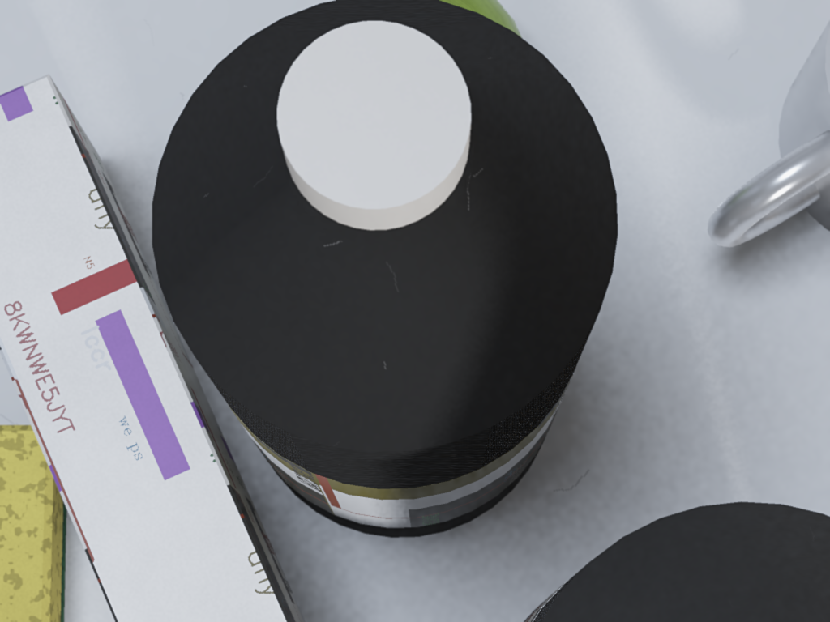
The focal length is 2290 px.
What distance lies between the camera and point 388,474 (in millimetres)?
469

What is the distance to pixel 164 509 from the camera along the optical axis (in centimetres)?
56.3

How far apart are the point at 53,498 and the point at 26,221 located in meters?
0.09

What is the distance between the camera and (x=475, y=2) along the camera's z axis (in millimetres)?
629

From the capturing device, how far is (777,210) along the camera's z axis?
2.112ft

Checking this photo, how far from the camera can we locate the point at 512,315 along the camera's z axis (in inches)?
15.98

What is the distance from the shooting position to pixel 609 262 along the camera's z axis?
428 millimetres

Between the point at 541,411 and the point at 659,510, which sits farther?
the point at 659,510

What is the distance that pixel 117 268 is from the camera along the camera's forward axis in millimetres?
573

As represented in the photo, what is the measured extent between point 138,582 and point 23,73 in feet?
0.61

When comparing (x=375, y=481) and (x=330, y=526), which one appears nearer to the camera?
(x=375, y=481)

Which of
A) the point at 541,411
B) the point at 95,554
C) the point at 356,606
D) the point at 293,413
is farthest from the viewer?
the point at 356,606

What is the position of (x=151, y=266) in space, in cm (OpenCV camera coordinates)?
(-7.7, -1.3, 66.7)

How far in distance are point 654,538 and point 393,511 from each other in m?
0.15

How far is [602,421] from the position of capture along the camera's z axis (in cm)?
65.9

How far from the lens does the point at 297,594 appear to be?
651 mm

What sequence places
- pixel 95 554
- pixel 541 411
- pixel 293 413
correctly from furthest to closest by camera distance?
pixel 95 554 → pixel 541 411 → pixel 293 413

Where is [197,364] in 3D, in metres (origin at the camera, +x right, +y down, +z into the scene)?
(-0.063, 0.015, 0.663)

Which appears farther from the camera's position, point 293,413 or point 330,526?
point 330,526

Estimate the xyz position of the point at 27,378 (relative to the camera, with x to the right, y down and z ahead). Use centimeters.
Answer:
(-9.6, 1.7, 56.8)

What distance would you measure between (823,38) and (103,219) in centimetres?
19.4

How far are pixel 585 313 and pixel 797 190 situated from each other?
0.19 metres

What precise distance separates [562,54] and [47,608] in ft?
0.72
